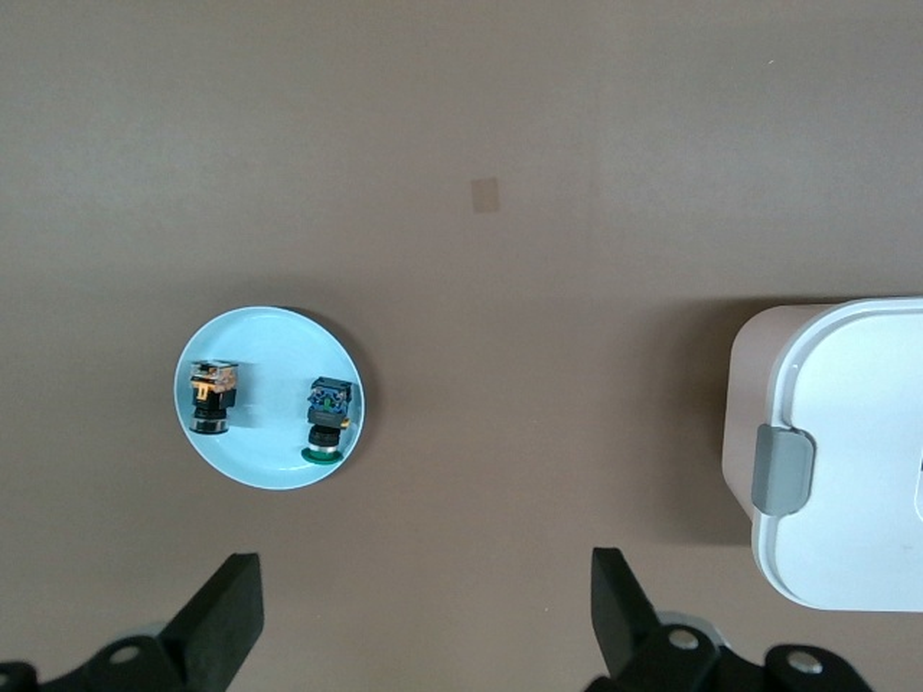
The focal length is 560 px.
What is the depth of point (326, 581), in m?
0.59
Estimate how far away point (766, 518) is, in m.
0.40
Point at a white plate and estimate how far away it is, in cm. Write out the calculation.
Position in the image: (280, 346)
Endpoints: (175, 398), (362, 398)
Apparent span = 362 - 175 = 187 px
Physical span ~ 17.8 cm
Distance from the camera = focal length * physical span / apparent span = 560 * 17.8 / 187 = 53.3 cm
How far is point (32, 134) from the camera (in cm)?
49.8
